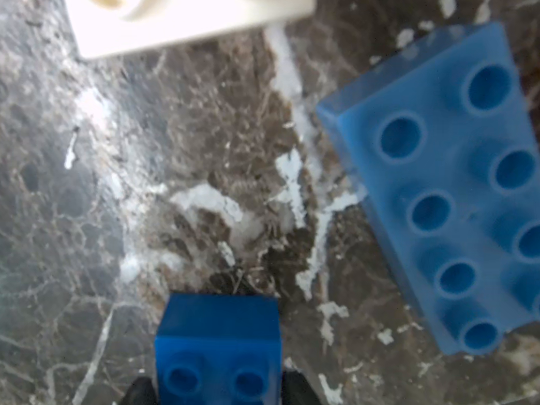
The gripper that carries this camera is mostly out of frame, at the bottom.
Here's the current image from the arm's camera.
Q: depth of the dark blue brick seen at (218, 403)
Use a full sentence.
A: The image puts the dark blue brick seen at (218, 403) at a depth of 0.089 metres.
